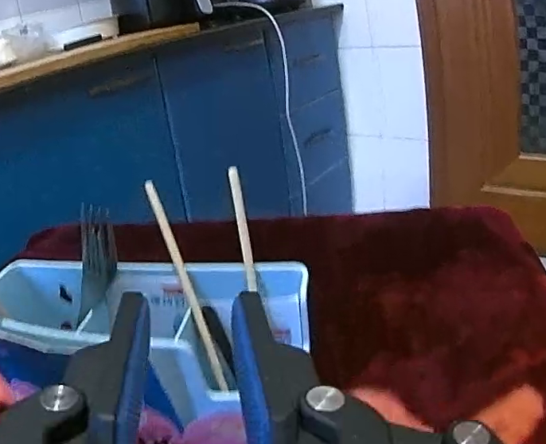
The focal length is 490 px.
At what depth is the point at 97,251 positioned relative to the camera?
268mm

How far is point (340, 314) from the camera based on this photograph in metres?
0.389

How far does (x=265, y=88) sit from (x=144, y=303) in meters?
1.173

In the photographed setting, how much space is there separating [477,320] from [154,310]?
24.0cm

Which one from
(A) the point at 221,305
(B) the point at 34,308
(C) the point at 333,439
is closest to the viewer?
(C) the point at 333,439

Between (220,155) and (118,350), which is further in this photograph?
(220,155)

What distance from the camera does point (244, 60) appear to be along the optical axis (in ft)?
3.760

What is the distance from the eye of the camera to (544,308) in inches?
13.37

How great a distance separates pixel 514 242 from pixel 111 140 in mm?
714

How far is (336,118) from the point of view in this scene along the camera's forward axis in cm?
155.6

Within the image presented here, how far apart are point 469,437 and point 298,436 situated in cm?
3.1

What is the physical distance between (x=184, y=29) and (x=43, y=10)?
1.707ft

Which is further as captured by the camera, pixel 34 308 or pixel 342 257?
pixel 342 257

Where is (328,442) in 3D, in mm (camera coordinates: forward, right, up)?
(78, 11, -38)

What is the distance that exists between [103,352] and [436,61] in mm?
1435

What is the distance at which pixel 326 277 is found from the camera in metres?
0.440

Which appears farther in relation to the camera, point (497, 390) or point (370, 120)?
point (370, 120)

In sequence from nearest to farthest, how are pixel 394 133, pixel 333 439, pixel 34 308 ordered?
1. pixel 333 439
2. pixel 34 308
3. pixel 394 133

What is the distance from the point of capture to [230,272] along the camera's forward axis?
26.7 centimetres

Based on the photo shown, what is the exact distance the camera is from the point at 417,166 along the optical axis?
5.106 ft

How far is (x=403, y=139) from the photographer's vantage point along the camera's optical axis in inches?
60.85

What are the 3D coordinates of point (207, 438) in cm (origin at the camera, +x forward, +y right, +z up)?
(24.1, -3.1, -11.5)

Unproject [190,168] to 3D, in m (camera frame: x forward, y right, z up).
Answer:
(1.057, -0.180, 0.117)
